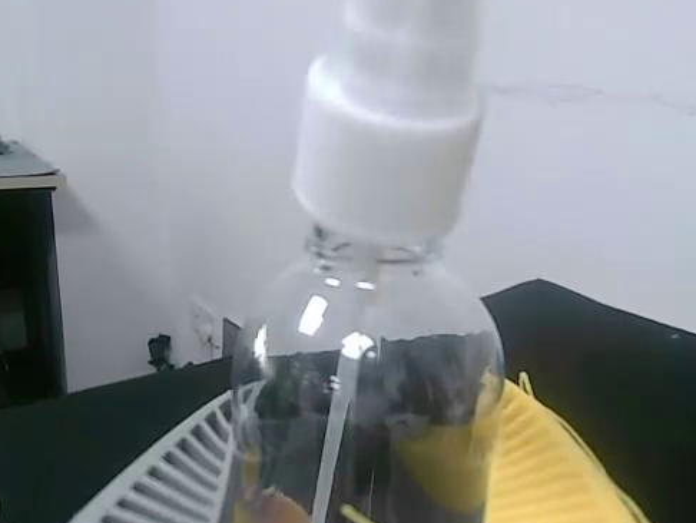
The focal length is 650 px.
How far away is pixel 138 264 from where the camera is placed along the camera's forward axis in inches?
72.42

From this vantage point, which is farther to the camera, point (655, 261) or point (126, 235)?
point (126, 235)

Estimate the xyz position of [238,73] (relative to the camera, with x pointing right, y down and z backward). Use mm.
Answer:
(-235, -402, -1408)

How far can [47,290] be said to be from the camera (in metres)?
1.698

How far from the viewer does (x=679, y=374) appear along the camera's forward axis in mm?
546

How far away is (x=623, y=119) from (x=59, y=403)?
0.633m

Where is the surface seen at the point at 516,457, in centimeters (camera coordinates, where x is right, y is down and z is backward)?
(2.7, 3.1, -10.3)

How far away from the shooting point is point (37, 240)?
1663 millimetres

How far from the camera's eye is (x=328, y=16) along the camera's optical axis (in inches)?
44.95

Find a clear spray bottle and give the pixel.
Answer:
(370, 423)

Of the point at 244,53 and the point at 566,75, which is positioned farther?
the point at 244,53

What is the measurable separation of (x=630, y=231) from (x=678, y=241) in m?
0.054

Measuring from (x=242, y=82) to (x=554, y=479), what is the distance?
1.393 metres

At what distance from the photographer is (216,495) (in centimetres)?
9.5

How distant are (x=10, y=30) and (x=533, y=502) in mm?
1853

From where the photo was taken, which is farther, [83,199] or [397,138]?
[83,199]

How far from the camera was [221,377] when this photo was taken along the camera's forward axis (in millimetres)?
515

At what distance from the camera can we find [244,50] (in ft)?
4.525
